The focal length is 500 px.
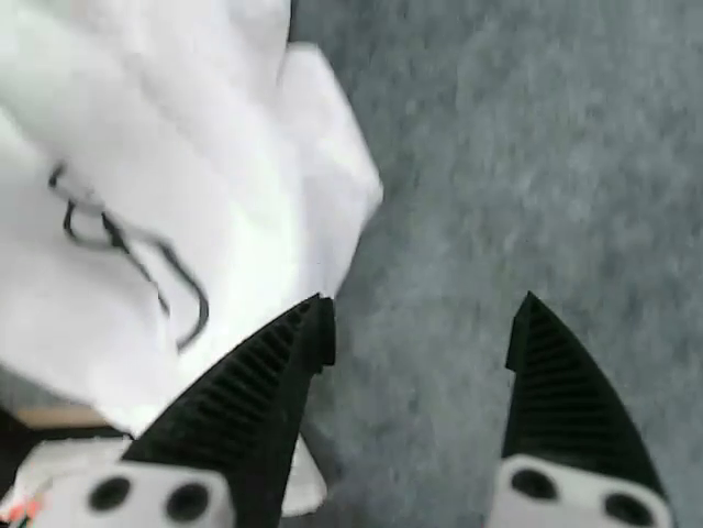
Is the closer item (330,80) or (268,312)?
(330,80)

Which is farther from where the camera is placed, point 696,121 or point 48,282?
point 48,282

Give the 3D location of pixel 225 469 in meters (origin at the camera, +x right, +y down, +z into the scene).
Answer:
(-0.019, 0.034, 0.081)

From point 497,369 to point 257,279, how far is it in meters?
0.120

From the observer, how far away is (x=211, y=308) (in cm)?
22.8

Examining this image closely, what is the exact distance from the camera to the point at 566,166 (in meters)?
0.197

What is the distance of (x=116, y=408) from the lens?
252mm

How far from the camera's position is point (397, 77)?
0.185 metres

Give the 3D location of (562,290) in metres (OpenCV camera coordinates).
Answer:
(0.095, 0.015, 0.220)

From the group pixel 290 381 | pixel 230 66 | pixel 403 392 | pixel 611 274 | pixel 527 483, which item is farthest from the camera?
pixel 403 392

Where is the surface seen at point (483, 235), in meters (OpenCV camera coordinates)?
(0.058, -0.009, 0.210)

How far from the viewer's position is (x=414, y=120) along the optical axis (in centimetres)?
19.1

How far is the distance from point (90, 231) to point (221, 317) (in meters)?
0.066

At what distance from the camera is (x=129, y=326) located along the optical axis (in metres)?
0.232

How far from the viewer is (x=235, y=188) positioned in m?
0.204

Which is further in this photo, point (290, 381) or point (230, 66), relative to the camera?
point (230, 66)

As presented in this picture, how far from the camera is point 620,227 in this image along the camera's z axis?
0.207m

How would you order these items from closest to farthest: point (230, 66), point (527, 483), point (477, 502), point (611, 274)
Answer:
point (527, 483), point (230, 66), point (611, 274), point (477, 502)

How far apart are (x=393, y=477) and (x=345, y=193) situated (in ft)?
0.533

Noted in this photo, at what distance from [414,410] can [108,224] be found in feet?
0.548

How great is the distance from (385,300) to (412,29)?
11.1 centimetres

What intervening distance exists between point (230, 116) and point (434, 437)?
18.4cm

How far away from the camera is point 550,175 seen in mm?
199
